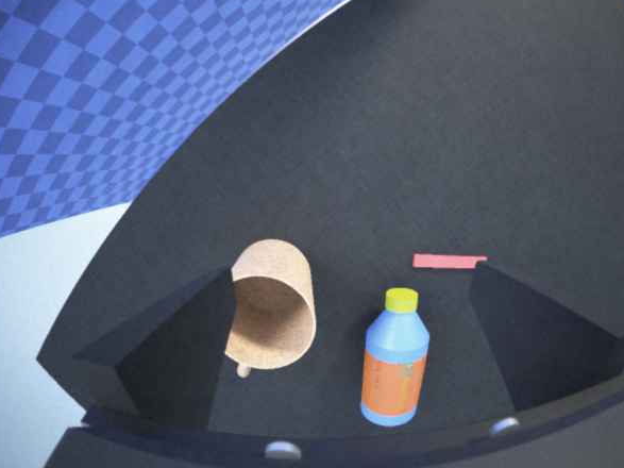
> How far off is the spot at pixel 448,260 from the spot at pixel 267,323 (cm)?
19.3 cm.
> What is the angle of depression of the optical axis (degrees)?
78°.
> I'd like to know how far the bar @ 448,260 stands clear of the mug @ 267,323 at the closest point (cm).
10.4 cm.
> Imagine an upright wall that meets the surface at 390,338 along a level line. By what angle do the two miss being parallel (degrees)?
44°.
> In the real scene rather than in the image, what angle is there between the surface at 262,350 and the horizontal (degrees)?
90°.
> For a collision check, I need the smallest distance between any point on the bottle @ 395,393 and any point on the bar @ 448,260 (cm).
2.6 cm.
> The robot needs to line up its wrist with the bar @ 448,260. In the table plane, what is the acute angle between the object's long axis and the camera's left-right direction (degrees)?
4°.
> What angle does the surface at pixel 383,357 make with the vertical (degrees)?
49°.
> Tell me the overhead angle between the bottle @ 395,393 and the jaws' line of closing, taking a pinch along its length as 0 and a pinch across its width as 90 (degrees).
89°.
